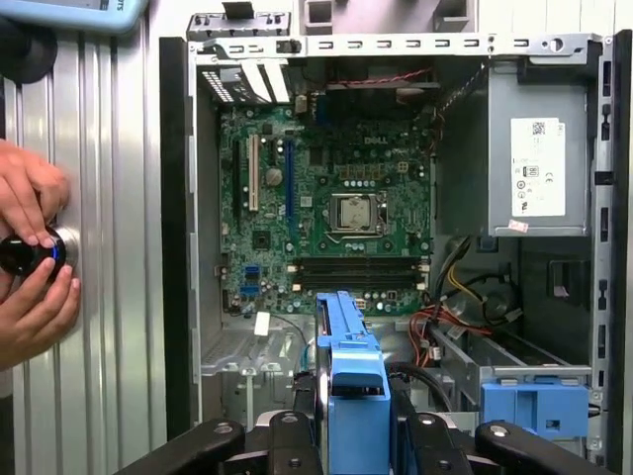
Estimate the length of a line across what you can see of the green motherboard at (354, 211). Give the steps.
Actual size ~ 24.4 cm
Opposite edges: (222, 211), (430, 211)
Apparent size = 430 - 222 = 208 px
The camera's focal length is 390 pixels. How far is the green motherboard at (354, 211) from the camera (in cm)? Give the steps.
Depth = focal length * actual size / apparent size = 390 * 24.4 / 208 = 45.8 cm
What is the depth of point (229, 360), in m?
0.349
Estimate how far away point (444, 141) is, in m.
0.431
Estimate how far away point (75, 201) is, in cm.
48.1
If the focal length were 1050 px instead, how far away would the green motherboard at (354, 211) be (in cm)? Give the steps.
Depth = focal length * actual size / apparent size = 1050 * 24.4 / 208 = 123.2 cm
